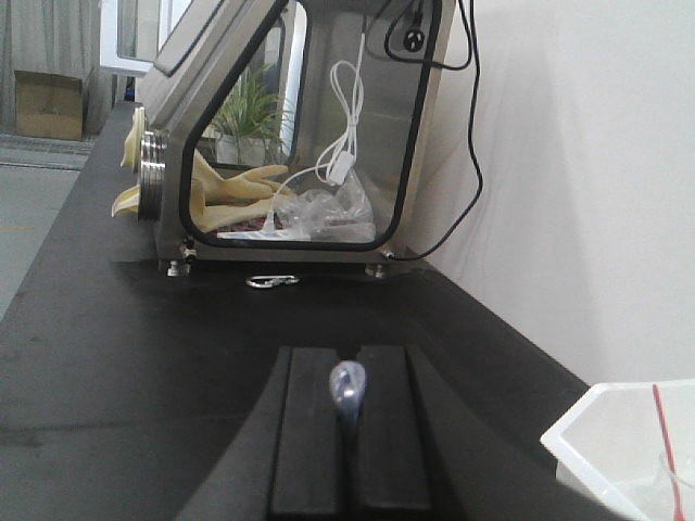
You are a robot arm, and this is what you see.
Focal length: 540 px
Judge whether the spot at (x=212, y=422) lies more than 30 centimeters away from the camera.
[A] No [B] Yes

B

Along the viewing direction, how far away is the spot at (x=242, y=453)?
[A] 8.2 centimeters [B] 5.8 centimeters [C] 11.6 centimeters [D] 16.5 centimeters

A

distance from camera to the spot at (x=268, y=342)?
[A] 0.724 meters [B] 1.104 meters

A

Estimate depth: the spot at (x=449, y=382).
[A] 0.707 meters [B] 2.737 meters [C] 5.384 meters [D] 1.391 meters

A

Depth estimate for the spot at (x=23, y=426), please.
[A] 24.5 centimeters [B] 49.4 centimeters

B

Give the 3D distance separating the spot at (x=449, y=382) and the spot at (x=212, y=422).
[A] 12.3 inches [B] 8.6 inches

A

